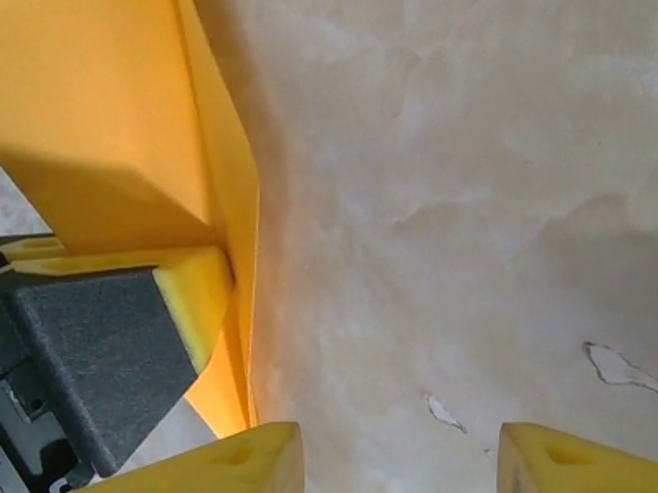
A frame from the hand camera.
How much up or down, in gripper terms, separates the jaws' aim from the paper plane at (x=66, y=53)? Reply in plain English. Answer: That's 1.4 inches up, gripper frame.
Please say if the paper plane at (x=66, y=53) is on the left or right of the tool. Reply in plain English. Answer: Should be left.
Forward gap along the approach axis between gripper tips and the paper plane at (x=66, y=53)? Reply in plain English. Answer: 4.2 inches.
